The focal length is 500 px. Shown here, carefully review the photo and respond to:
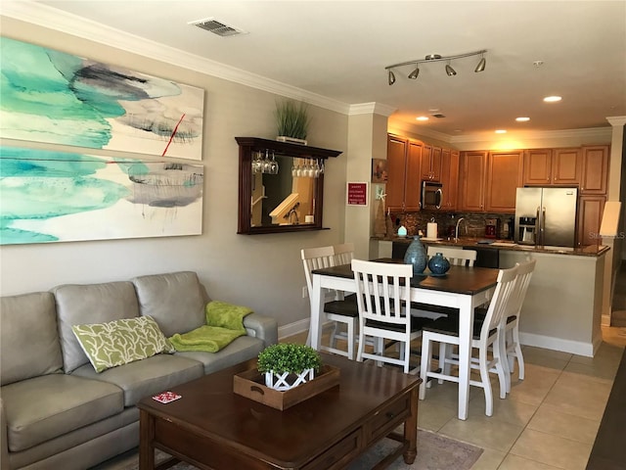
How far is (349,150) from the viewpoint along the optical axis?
5812mm

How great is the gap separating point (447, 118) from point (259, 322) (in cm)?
404

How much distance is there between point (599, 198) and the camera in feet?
22.2

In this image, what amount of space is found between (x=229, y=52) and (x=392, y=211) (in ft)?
11.1

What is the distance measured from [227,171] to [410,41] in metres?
1.84

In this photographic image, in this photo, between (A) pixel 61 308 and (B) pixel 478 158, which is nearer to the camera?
(A) pixel 61 308

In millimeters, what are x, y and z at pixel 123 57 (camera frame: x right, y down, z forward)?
(-1306, -1225, 3480)

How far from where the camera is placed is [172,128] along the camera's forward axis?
3.80 m

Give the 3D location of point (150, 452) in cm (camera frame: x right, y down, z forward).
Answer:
(-75, 100, 231)

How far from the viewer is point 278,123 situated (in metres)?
4.82

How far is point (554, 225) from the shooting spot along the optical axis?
6.88 metres

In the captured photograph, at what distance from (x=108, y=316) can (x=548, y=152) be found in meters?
6.37

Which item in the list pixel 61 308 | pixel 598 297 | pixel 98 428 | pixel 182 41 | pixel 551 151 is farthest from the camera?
pixel 551 151

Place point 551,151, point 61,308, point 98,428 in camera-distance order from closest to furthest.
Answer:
point 98,428 < point 61,308 < point 551,151

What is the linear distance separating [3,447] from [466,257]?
3.78 meters

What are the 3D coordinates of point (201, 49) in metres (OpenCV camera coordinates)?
(-0.82, -1.38, 3.74)

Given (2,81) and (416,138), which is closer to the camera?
(2,81)

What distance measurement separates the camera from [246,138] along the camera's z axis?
4.32 meters

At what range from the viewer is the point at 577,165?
22.7 ft

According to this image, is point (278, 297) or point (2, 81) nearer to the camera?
point (2, 81)

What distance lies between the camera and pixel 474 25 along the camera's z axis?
309cm

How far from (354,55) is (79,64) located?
188cm

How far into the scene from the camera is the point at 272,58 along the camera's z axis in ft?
12.8
